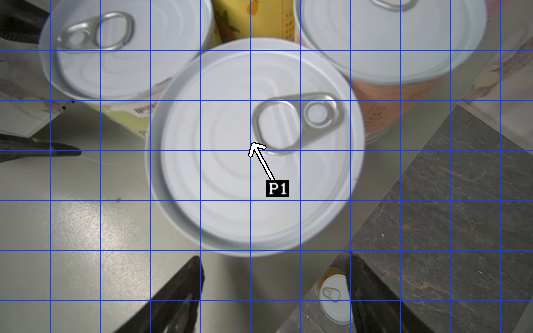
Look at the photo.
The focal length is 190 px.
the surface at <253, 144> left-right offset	0.006 meters to the left
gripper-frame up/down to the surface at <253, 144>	0.062 meters up
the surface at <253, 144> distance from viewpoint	0.068 meters
